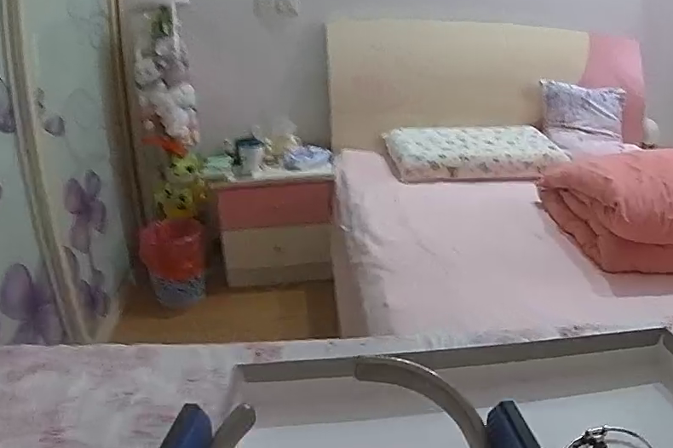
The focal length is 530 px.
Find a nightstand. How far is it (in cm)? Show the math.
Position in the image: (274, 218)
Edges: (270, 168), (279, 284)
Apparent span = √((279 - 270)² + (284 - 168)²) = 116 px
True span ≈ 46.1 cm
Depth = focal length · true span / apparent span = 530 · 46.1 / 116 = 210.6 cm
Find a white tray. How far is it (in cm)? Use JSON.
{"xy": [326, 422], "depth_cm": 32.9}
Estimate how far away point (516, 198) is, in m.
1.645
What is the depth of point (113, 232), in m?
1.923
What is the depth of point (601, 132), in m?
2.034
